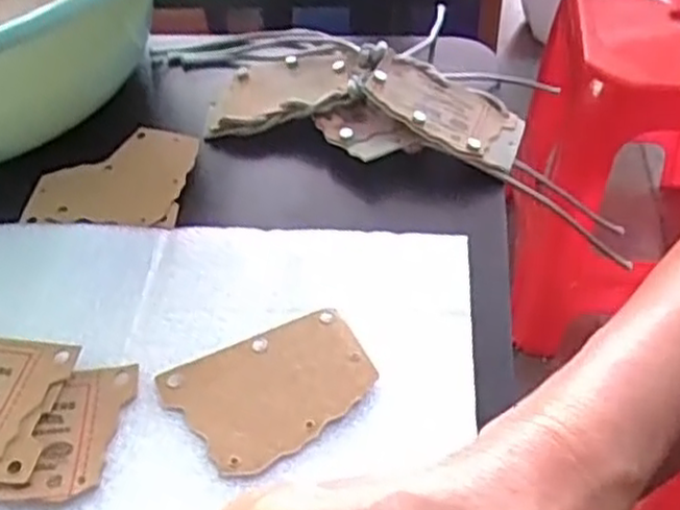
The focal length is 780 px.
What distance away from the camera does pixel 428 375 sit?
30.6cm

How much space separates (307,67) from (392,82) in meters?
0.06

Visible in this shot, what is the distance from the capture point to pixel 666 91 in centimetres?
92.4

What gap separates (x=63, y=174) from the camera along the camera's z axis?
0.42 metres

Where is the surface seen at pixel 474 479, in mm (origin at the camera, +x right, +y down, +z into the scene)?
(33, 55, 192)

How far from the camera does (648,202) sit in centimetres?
142.1

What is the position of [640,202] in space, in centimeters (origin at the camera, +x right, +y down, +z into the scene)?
(53.6, -9.3, 139.8)

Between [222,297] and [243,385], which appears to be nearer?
[243,385]

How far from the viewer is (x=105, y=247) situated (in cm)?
36.7

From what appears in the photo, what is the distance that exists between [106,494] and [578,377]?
0.17m

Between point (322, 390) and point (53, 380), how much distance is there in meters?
0.11

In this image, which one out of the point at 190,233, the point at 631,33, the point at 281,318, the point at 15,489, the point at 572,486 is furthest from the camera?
the point at 631,33

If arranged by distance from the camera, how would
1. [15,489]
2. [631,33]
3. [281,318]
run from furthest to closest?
[631,33]
[281,318]
[15,489]

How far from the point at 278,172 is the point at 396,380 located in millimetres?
158

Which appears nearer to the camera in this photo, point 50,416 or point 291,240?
point 50,416

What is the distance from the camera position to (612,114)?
3.259 ft

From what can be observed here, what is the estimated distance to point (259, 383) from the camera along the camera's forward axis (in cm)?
30.7

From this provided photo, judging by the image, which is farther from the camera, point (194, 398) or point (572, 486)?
point (194, 398)

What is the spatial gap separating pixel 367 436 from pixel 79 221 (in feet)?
0.62

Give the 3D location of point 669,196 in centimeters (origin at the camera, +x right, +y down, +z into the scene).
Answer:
(61.5, -10.9, 146.7)

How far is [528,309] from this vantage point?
1160 millimetres

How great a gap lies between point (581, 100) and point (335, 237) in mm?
801

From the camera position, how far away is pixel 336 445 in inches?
11.26
